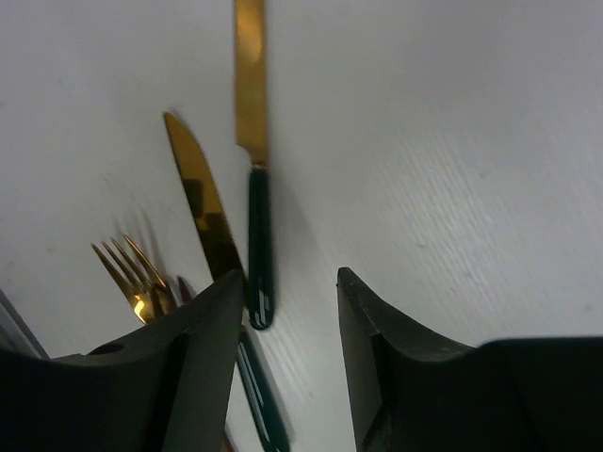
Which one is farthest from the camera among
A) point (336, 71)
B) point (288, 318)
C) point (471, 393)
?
point (288, 318)

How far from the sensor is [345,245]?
0.615 feet

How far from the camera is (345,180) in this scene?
0.181 metres

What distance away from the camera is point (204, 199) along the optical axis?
18.6 cm

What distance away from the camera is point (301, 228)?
0.187m

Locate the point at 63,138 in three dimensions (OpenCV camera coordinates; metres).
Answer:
(-0.120, -0.045, 0.184)

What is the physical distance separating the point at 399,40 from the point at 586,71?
0.280 ft

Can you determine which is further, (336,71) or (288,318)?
(288,318)

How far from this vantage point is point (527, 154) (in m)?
0.174

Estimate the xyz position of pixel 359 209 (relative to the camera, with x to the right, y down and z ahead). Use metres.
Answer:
(0.028, -0.009, 0.183)

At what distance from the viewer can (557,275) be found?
0.608 feet

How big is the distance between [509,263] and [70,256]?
0.228 metres

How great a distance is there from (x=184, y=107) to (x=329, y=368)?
15.4cm

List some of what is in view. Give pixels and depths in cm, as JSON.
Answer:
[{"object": "green-handled knife", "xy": [252, 141], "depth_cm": 17.8}]

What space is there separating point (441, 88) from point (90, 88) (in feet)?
0.546

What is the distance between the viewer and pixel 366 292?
0.373ft

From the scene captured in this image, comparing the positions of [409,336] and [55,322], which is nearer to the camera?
[409,336]

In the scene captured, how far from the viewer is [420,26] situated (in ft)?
0.543
